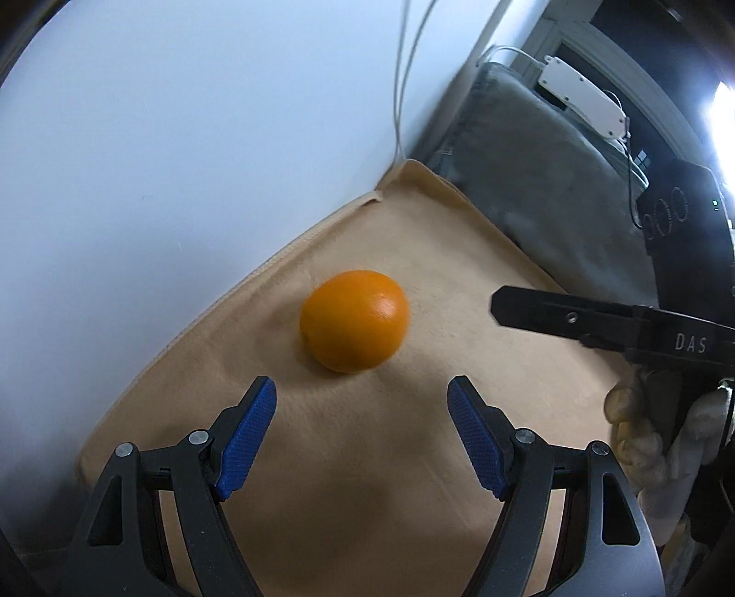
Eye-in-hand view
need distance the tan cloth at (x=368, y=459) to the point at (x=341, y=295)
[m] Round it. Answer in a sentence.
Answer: The distance is about 0.10 metres.
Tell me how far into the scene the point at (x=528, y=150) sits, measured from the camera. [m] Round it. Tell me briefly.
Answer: 0.25 metres or so.
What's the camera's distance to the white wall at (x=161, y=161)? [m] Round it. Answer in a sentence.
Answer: The camera is 0.07 metres from the white wall at (x=161, y=161).
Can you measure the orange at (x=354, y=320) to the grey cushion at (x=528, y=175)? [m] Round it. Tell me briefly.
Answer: Best guess: 0.28 metres.
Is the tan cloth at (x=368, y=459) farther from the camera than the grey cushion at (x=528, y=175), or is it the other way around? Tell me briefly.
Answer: The grey cushion.
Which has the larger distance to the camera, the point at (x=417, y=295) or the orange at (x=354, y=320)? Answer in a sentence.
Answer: The farther one is the point at (x=417, y=295).
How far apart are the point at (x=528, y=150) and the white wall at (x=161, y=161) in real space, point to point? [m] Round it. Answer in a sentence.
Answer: I get 0.34 metres.
